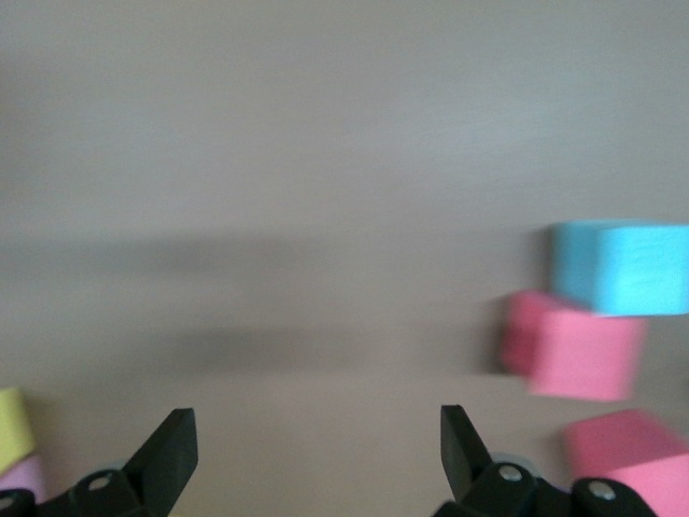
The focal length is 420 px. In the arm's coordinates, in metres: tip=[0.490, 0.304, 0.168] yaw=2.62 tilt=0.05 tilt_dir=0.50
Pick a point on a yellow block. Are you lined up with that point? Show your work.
Yellow block: at (17, 444)
Spot straight below the gripper: (336, 301)
Gap right in the picture ≈ -0.268 m
Gap up in the picture ≈ -0.117 m
Picture right, in the arm's axes = (cos(yaw), sin(yaw)) = (cos(2.62), sin(2.62)) = (-0.867, 0.498)
Picture up, in the arm's axes = (-sin(yaw), cos(yaw)) = (-0.498, -0.867)
Move = gap right * picture right + gap up * picture up = -0.268 * (-0.867, 0.498) + (-0.117) * (-0.498, -0.867) = (0.291, -0.032) m
New position = tip + move = (0.490, 0.304) + (0.291, -0.032) = (0.781, 0.272) m
Distance to move = sqrt(0.291^2 + (-0.032)^2) = 0.293 m
Lined up (within 0.02 m)? 0.293 >= 0.02, so no
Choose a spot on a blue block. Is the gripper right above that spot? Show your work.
Blue block: at (616, 266)
Spot straight below the gripper: (336, 301)
Gap right in the picture ≈ 0.184 m
Gap up in the picture ≈ 0.035 m
Picture right, in the arm's axes = (cos(yaw), sin(yaw)) = (cos(2.62), sin(2.62)) = (-0.867, 0.498)
Picture up, in the arm's axes = (-sin(yaw), cos(yaw)) = (-0.498, -0.867)
Move = gap right * picture right + gap up * picture up = 0.184 * (-0.867, 0.498) + 0.035 * (-0.498, -0.867) = (-0.177, 0.061) m
New position = tip + move = (0.490, 0.304) + (-0.177, 0.061) = (0.313, 0.365) m
Distance to move = sqrt((-0.177)^2 + 0.061^2) = 0.187 m
Lined up (within 0.02 m)? 0.187 >= 0.02, so no
